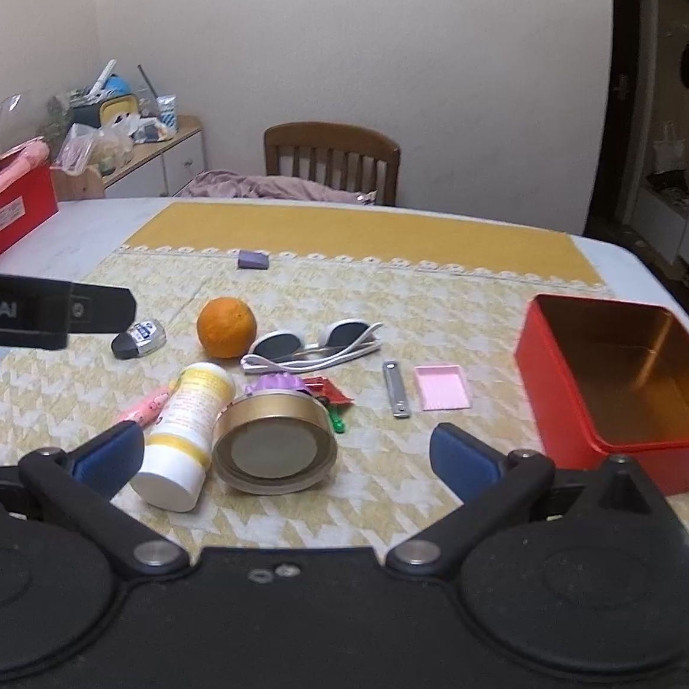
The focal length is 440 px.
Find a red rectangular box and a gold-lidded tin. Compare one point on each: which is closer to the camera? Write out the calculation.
Red rectangular box: pixel (616, 377), depth ≈ 34.6 cm
Gold-lidded tin: pixel (276, 443), depth ≈ 25.8 cm
Depths: 25.8 < 34.6
Closer: gold-lidded tin
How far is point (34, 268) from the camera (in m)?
0.59
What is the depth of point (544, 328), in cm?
31.7
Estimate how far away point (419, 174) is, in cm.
127.8
